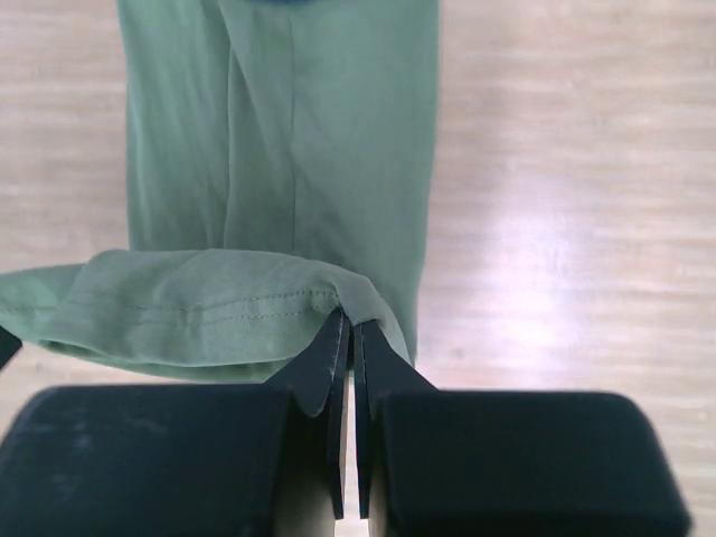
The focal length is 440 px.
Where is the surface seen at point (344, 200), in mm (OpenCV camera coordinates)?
(-10, -44, 287)

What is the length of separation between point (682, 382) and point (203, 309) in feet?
1.00

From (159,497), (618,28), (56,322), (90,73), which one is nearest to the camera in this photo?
(159,497)

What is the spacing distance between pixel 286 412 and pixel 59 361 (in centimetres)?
37.7

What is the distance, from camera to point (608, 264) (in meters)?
0.28

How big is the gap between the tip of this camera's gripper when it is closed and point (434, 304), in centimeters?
15.5

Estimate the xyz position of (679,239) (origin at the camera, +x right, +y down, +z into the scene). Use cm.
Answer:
(19.9, -1.7, 26.9)

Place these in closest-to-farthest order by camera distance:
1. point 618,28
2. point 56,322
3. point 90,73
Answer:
point 56,322
point 618,28
point 90,73

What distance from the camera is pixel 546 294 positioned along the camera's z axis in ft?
0.94

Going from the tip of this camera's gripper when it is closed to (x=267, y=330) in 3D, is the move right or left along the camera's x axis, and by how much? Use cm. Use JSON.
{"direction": "left", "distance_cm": 2.8}

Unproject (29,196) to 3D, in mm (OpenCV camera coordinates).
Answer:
(-237, -51, 311)

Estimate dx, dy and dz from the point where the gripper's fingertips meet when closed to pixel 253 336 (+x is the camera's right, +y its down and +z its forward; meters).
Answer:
(-0.034, 0.005, 0.001)

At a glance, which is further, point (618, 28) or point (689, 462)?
point (689, 462)

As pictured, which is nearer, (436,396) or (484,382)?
(436,396)

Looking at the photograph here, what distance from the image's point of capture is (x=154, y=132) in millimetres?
291

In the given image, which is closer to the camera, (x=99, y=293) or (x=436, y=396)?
(x=436, y=396)

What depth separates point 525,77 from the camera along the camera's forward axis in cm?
26.0

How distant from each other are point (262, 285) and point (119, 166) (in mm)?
209

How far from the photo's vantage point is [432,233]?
0.28 metres

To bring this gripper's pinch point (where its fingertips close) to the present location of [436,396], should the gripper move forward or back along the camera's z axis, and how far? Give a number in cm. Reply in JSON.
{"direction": "back", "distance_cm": 11.6}

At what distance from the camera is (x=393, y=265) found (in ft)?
0.95

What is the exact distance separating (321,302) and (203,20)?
22.7 cm

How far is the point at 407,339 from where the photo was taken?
0.30 m

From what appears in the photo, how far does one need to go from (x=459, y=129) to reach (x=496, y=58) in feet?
0.15

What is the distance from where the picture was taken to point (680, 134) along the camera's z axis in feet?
0.84

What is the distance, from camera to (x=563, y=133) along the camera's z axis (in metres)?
0.26

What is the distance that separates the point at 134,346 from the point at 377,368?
0.11 metres
